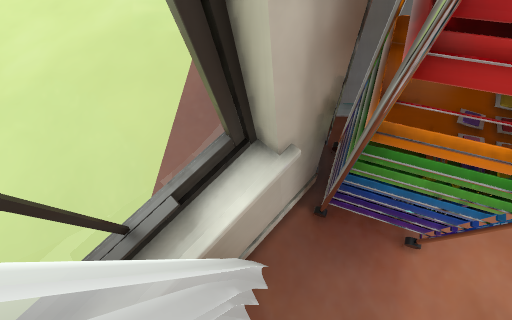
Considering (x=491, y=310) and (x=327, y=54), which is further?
(x=491, y=310)

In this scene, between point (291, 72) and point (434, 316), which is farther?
point (434, 316)

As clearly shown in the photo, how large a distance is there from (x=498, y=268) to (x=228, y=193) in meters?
1.02

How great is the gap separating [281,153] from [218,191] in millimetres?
147

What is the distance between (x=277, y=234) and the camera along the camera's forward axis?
0.94 m

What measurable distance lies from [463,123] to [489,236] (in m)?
0.73

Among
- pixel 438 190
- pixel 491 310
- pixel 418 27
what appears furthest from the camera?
pixel 491 310

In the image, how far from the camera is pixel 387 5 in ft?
1.90

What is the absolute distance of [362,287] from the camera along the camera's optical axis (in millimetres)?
831

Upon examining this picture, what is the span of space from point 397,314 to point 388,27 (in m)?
0.89

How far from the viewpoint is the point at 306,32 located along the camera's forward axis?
0.885 feet

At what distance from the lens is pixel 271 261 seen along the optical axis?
35.54 inches

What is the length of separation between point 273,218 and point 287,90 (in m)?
0.65

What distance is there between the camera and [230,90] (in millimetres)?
351

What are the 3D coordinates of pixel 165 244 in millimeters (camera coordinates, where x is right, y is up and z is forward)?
(-164, -153, 419)

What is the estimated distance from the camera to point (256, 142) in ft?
1.59

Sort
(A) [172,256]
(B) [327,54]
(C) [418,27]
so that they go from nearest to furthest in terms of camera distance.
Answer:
(C) [418,27] < (B) [327,54] < (A) [172,256]

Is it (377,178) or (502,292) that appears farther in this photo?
(502,292)

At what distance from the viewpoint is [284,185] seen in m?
0.67

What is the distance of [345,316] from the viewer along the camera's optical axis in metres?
0.80

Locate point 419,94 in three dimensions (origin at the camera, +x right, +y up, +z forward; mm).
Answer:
(329, 132, 465)

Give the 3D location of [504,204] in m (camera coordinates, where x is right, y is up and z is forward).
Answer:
(0.493, -0.088, 0.458)

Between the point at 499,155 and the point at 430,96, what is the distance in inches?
6.46
